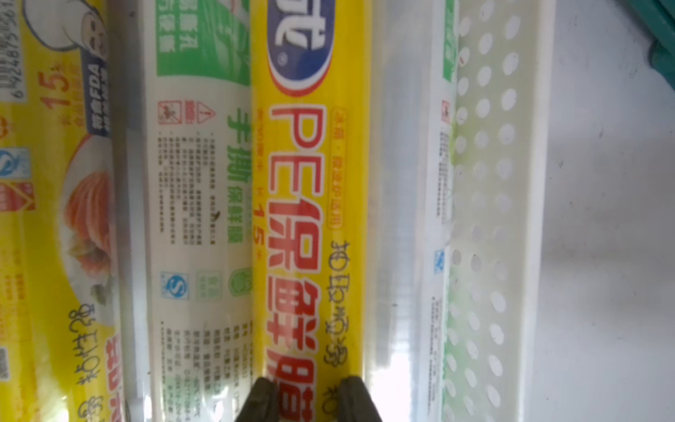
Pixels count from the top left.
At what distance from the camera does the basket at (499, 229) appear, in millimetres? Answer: Close to 153 mm.
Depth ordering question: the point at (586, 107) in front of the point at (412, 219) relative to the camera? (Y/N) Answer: N
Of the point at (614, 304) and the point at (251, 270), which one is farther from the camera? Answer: The point at (614, 304), I'd say.
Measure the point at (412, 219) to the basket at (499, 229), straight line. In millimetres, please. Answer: It comes to 59 mm.
